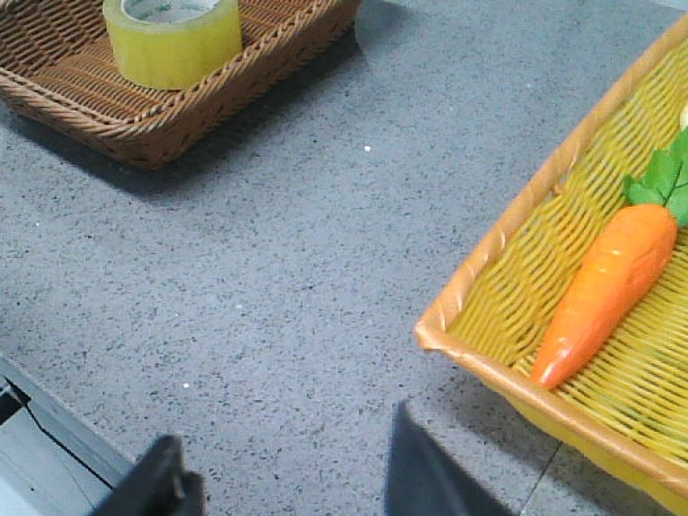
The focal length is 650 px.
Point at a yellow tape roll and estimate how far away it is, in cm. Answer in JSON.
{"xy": [169, 42], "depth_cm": 50.3}
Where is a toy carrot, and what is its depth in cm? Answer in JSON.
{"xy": [628, 257], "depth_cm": 35.0}
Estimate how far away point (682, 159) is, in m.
0.380
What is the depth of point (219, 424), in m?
0.345
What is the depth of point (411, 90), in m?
0.543
